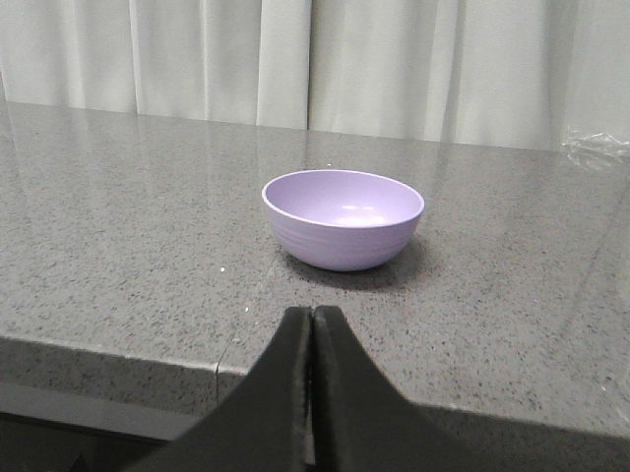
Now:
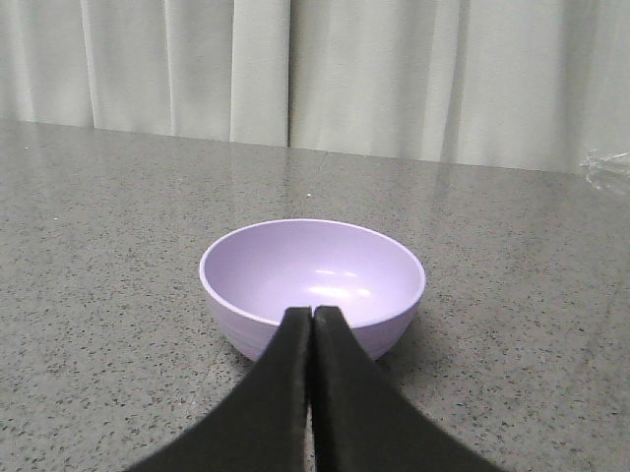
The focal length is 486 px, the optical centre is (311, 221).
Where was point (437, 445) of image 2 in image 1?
on the gripper
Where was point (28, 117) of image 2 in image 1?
[79, 104]
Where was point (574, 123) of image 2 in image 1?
[557, 107]
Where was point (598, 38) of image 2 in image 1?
[576, 34]
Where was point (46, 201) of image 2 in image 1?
[116, 167]
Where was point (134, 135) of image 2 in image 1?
[173, 119]
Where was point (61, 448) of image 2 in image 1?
[178, 306]
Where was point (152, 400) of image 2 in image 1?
[232, 284]
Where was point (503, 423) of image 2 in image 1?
[478, 300]
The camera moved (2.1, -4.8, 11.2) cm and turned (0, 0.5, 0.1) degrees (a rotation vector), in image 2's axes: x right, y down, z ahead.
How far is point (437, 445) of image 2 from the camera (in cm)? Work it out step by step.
Same point in image 1: it moves with the camera, so can't triangulate
Estimated depth ≈ 6.4 cm
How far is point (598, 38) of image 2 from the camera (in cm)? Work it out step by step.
Same point in image 1: (576, 34)
Lens distortion: small
Without the rotation = (576, 34) rotated by (0, -0.5, -0.1) degrees = (570, 34)
Disparity in x = 570 - 598 = -28 px
Pixels from centre = 570 - 311 = 259 px
Depth = (focal length * move right - pixels from centre * move ahead) / disparity = (486 * 2.1 - 259 * 11.2) / (-28) = (1020.6 - 2900.8) / (-28) = -1880.2 / (-28) = 67.2 cm
